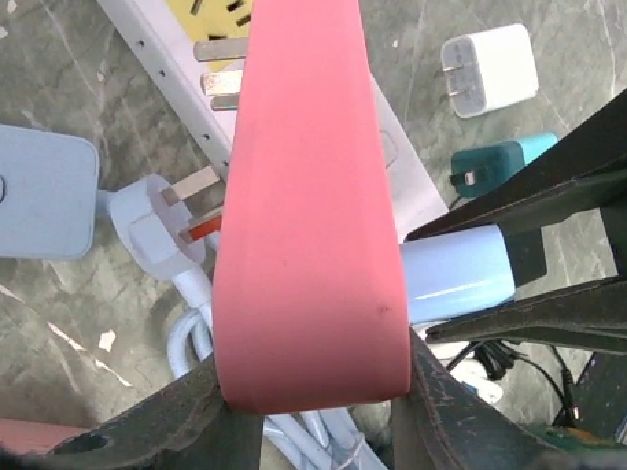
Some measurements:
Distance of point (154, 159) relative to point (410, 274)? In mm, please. 128 mm
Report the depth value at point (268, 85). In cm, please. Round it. 13 cm
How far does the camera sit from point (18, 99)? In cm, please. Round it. 23 cm
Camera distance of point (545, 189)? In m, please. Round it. 0.18 m
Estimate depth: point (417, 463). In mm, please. 85 mm
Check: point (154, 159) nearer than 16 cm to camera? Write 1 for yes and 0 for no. 0
